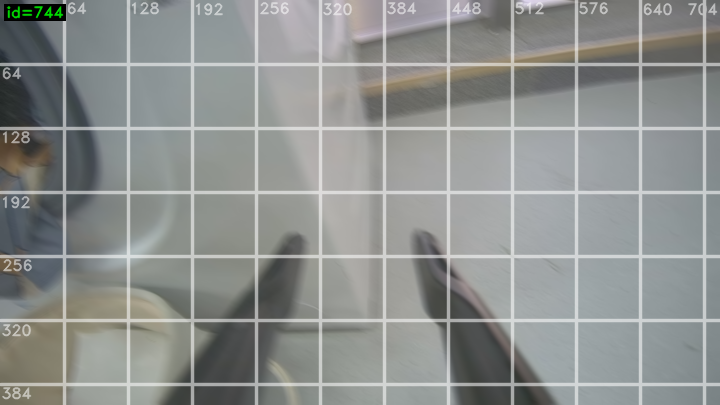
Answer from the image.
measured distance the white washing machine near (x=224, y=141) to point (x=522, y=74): 88.9cm
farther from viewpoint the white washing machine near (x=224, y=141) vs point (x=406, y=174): point (x=406, y=174)
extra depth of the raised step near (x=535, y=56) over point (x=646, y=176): 19.6cm
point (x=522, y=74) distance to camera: 78.2cm
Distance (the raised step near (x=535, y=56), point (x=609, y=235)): 53.5cm
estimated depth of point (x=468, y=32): 92.4cm
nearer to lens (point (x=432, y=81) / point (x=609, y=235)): point (x=609, y=235)
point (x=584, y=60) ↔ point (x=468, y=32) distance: 36.2cm
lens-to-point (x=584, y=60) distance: 74.2cm
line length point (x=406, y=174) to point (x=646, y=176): 50.1cm
